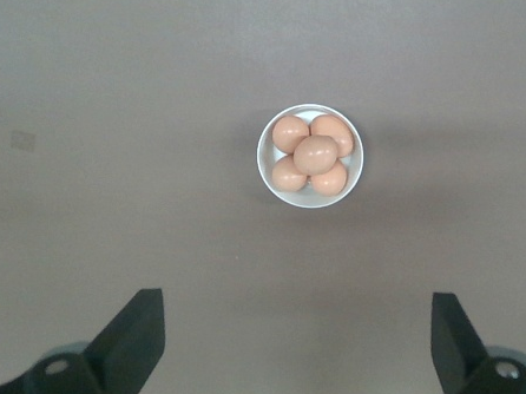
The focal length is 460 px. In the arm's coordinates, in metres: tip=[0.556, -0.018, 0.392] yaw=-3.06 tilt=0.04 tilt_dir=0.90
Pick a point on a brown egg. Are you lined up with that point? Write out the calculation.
Brown egg: at (324, 124)
Where the gripper would land: (328, 145)
Offset right in the picture ≈ -0.004 m
Offset up in the picture ≈ 0.021 m
Picture right, in the arm's axes = (cos(yaw), sin(yaw)) = (cos(-3.06), sin(-3.06)) = (-0.997, -0.082)
Picture up, in the arm's axes = (-sin(yaw), cos(yaw)) = (0.082, -0.997)
Move = offset right × picture right + offset up × picture up = -0.004 × (-0.997, -0.082) + 0.021 × (0.082, -0.997) = (0.006, -0.021) m
Target = tip + move = (0.556, -0.018) + (0.006, -0.021) = (0.562, -0.039) m
Distance to move = √(0.006² + (-0.021)²) = 0.022 m
Lined up (within 0.02 m)? 0.022 ≥ 0.02, so no
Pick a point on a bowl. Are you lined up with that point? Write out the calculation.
Bowl: at (307, 197)
Where the gripper would land: (328, 145)
Offset right in the picture ≈ -0.026 m
Offset up in the picture ≈ -0.062 m
Picture right, in the arm's axes = (cos(yaw), sin(yaw)) = (cos(-3.06), sin(-3.06)) = (-0.997, -0.082)
Picture up, in the arm's axes = (-sin(yaw), cos(yaw)) = (0.082, -0.997)
Move = offset right × picture right + offset up × picture up = -0.026 × (-0.997, -0.082) + (-0.062) × (0.082, -0.997) = (0.021, 0.064) m
Target = tip + move = (0.556, -0.018) + (0.021, 0.064) = (0.577, 0.046) m
Distance to move = √(0.021² + 0.064²) = 0.067 m
Lined up (within 0.02 m)? 0.067 ≥ 0.02, so no
